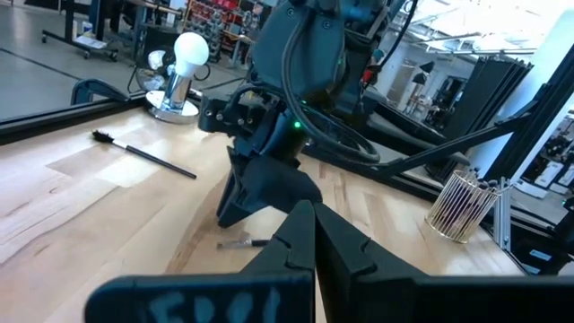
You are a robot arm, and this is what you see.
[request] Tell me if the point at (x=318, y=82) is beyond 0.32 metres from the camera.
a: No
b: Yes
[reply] a
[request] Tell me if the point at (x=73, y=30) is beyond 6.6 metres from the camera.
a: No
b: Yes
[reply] a
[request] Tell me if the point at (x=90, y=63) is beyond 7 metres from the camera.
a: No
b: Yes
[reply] a
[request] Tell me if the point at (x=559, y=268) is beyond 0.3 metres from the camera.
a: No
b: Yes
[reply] b
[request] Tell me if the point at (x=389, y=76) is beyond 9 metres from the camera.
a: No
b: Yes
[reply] a
